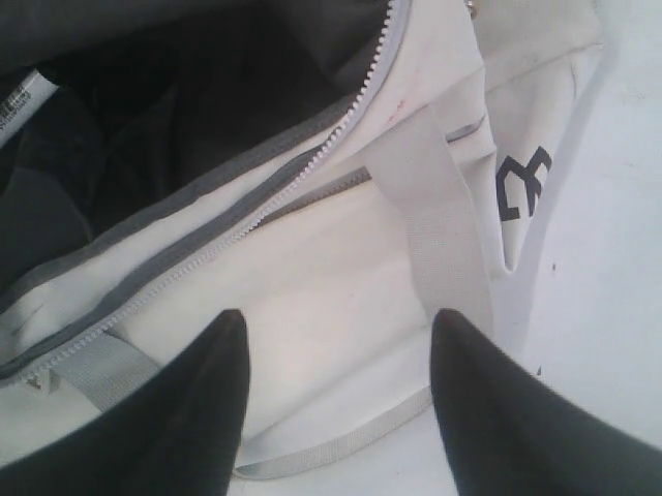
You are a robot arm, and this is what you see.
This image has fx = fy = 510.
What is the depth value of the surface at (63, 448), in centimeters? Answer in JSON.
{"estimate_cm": 6.8}
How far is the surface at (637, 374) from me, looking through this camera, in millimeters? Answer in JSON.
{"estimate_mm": 271}
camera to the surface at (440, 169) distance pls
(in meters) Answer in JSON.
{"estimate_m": 0.231}
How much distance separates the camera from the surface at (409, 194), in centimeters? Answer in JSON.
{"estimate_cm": 24.3}
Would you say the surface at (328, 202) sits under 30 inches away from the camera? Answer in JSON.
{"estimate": true}
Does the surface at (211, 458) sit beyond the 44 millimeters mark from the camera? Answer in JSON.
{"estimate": true}
